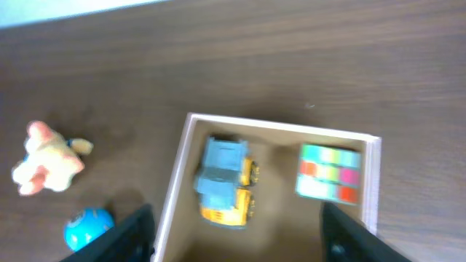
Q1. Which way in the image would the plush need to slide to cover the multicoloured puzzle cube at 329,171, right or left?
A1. Right

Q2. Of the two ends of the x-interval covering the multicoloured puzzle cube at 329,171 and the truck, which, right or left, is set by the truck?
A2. Left

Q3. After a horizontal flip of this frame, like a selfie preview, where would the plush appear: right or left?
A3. Right

